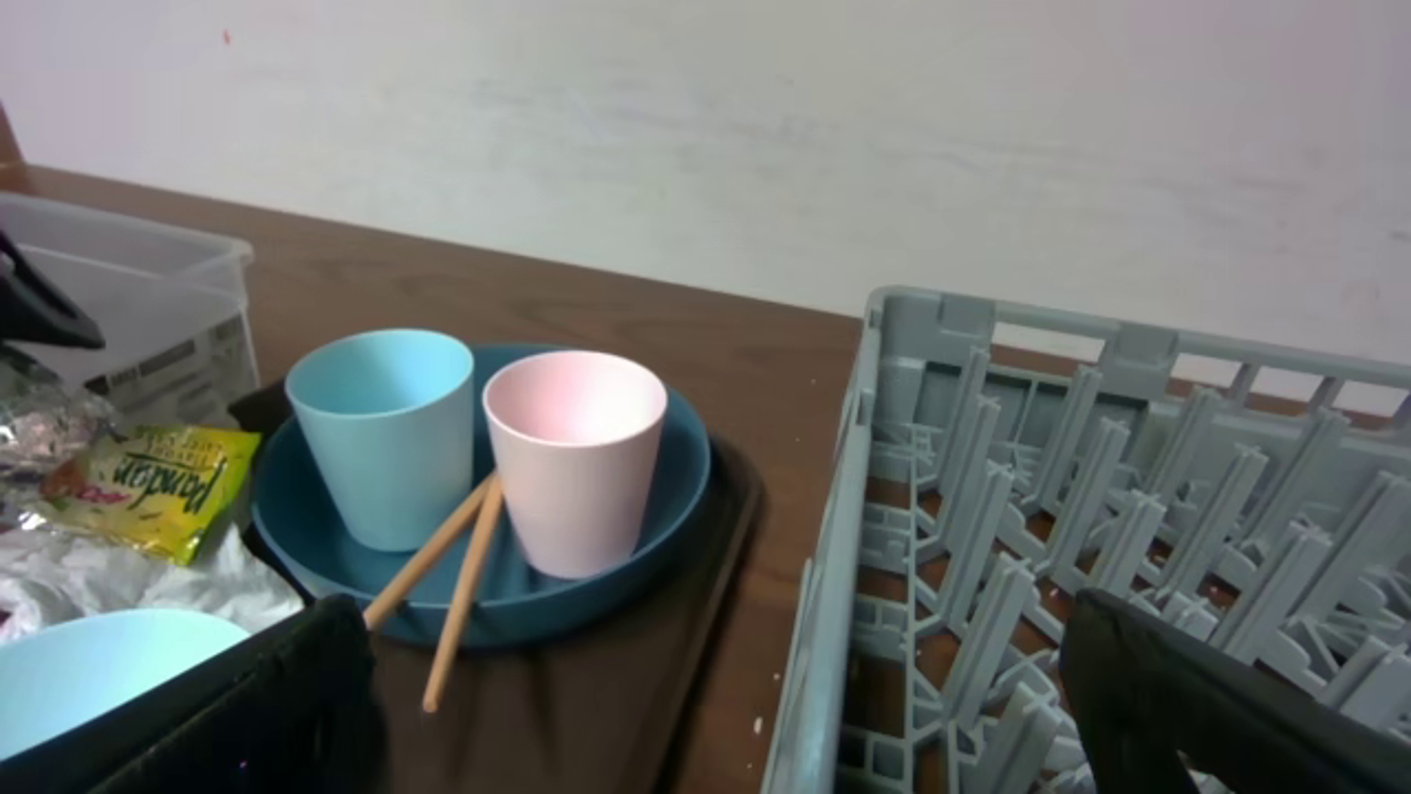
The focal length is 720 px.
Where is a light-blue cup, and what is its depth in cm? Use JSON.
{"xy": [380, 389], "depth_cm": 33.2}
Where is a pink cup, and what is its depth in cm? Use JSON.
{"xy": [576, 400], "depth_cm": 32.7}
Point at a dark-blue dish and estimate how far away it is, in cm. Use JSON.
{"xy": [532, 605], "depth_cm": 26.6}
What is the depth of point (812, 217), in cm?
57.5
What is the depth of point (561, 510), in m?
0.284
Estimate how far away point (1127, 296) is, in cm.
53.1
